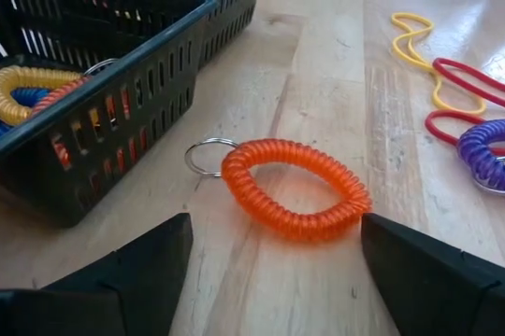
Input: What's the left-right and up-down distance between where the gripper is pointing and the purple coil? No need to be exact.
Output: 0.10 metres to the right and 0.01 metres up to line up with the purple coil.
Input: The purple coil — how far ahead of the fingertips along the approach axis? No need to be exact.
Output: Estimated 0.02 metres.
